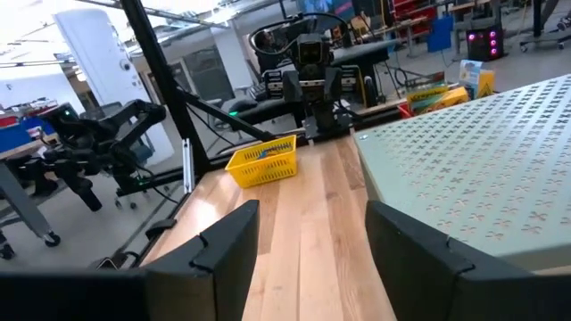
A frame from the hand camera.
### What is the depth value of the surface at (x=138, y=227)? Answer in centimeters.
around 271.9 centimeters

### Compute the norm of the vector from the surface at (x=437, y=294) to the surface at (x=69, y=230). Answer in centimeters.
around 402.1 centimeters

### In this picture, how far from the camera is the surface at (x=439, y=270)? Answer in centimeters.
around 6.3 centimeters

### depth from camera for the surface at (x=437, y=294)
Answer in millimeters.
around 64 millimeters

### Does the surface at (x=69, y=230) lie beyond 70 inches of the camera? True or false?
true

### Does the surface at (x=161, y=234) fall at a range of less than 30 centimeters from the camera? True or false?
false

